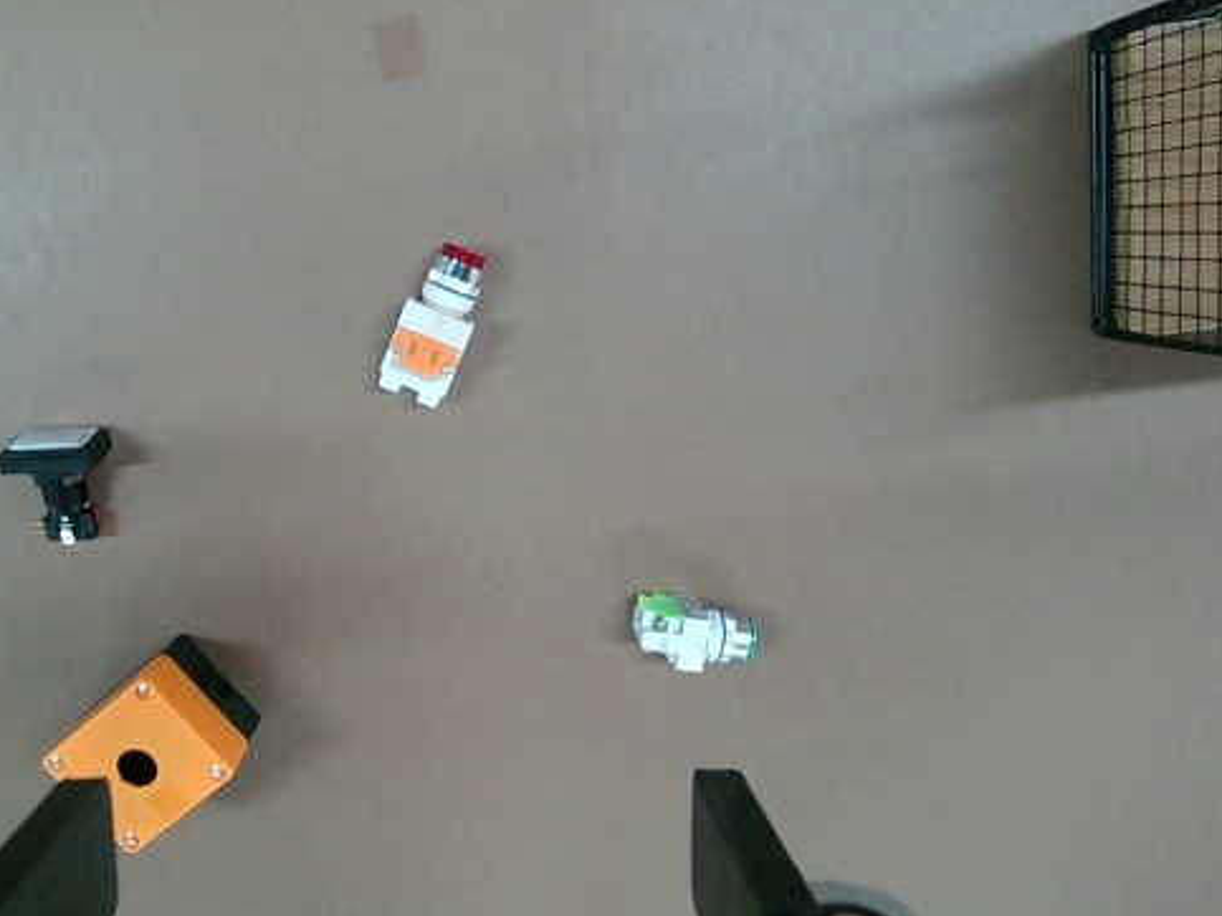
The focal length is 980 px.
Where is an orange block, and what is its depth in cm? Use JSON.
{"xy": [168, 742], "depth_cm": 50.6}
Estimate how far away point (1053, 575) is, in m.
0.538
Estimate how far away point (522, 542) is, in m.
0.545
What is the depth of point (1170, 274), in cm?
49.4
